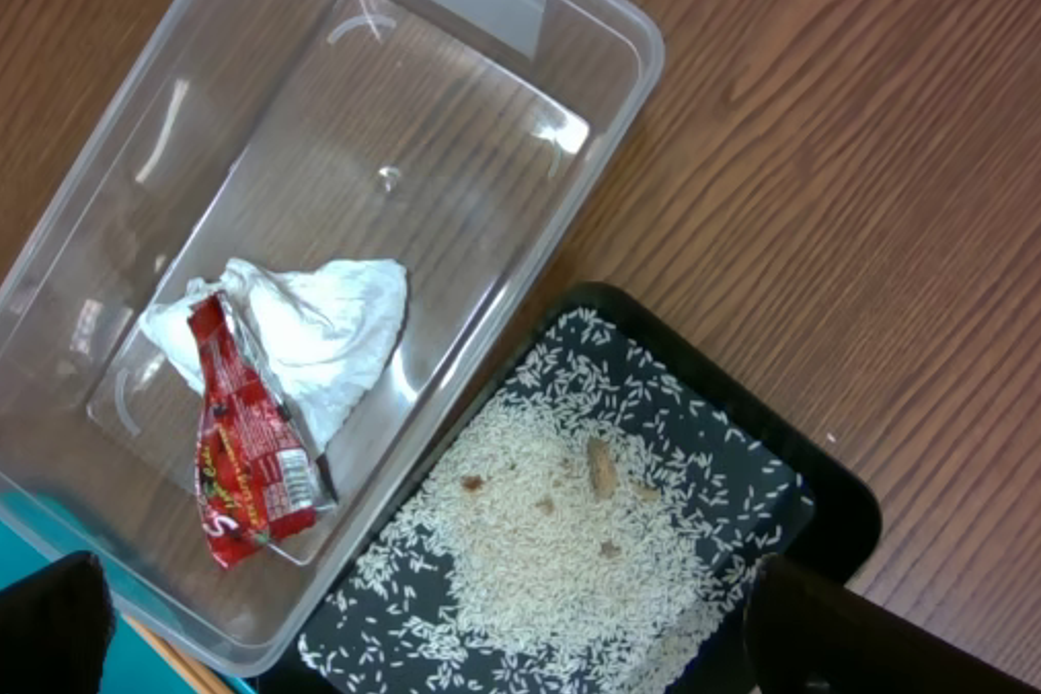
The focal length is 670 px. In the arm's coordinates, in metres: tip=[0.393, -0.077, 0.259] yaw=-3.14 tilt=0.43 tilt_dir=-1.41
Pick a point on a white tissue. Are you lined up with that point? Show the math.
White tissue: at (323, 315)
Where the gripper would land: (463, 409)
Gap right in the picture ~ -0.072 m
Gap up in the picture ~ 0.049 m
Picture right, in the arm's axes = (cos(yaw), sin(yaw)) = (cos(-3.14), sin(-3.14)) = (-1.000, -0.002)
Picture up, in the arm's axes = (-sin(yaw), cos(yaw)) = (0.002, -1.000)
Move = gap right * picture right + gap up * picture up = -0.072 * (-1.000, -0.002) + 0.049 * (0.002, -1.000) = (0.072, -0.049) m
New position = tip + move = (0.393, -0.077) + (0.072, -0.049) = (0.465, -0.126) m
Length of the move = sqrt(0.072**2 + (-0.049)**2) = 0.087 m
Lined up (within 0.02 m)? 0.087 >= 0.02, so no
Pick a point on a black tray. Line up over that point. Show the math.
Black tray: at (834, 541)
Where the gripper would land: (463, 409)
Gap right in the picture ~ 0.183 m
Gap up in the picture ~ -0.059 m
Picture right, in the arm's axes = (cos(yaw), sin(yaw)) = (cos(-3.14), sin(-3.14)) = (-1.000, -0.002)
Picture up, in the arm's axes = (-sin(yaw), cos(yaw)) = (0.002, -1.000)
Move = gap right * picture right + gap up * picture up = 0.183 * (-1.000, -0.002) + (-0.059) * (0.002, -1.000) = (-0.183, 0.059) m
New position = tip + move = (0.393, -0.077) + (-0.183, 0.059) = (0.210, -0.018) m
Length of the move = sqrt((-0.183)**2 + 0.059**2) = 0.192 m
Lined up before moving (within 0.02 m)? 0.192 >= 0.02, so no
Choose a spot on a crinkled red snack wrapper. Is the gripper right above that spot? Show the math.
Crinkled red snack wrapper: at (255, 469)
Where the gripper would land: (463, 409)
Gap right in the picture ~ -0.105 m
Gap up in the picture ~ -0.030 m
Picture right, in the arm's axes = (cos(yaw), sin(yaw)) = (cos(-3.14), sin(-3.14)) = (-1.000, -0.002)
Picture up, in the arm's axes = (-sin(yaw), cos(yaw)) = (0.002, -1.000)
Move = gap right * picture right + gap up * picture up = -0.105 * (-1.000, -0.002) + (-0.030) * (0.002, -1.000) = (0.105, 0.030) m
New position = tip + move = (0.393, -0.077) + (0.105, 0.030) = (0.498, -0.047) m
Length of the move = sqrt(0.105**2 + 0.030**2) = 0.109 m
Lined up (within 0.02 m)? 0.109 >= 0.02, so no
